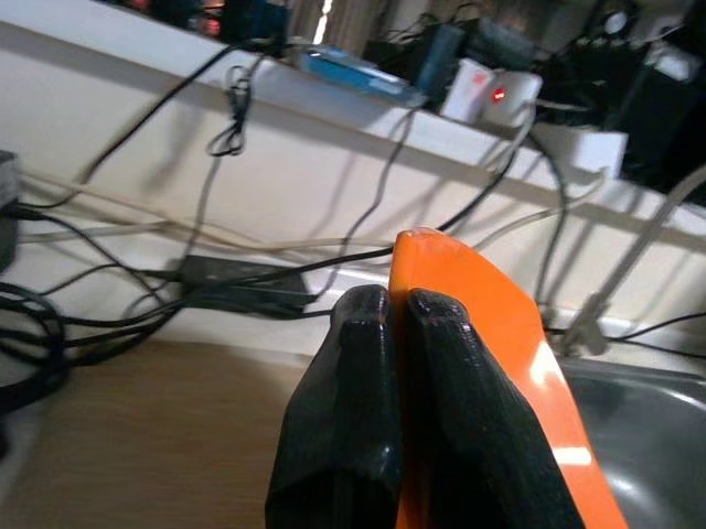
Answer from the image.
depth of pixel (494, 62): 20.3 in.
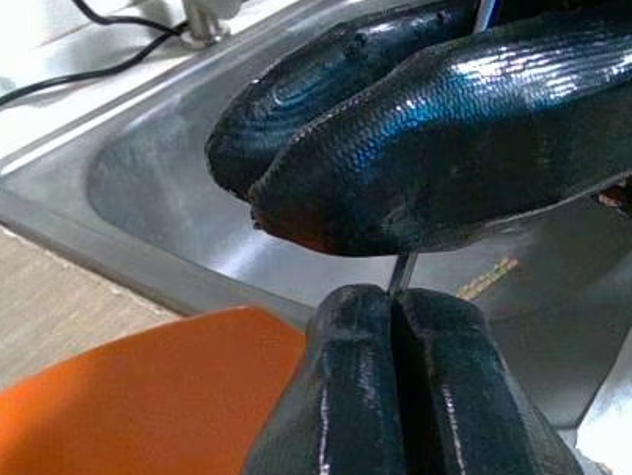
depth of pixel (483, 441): 2.5 in.
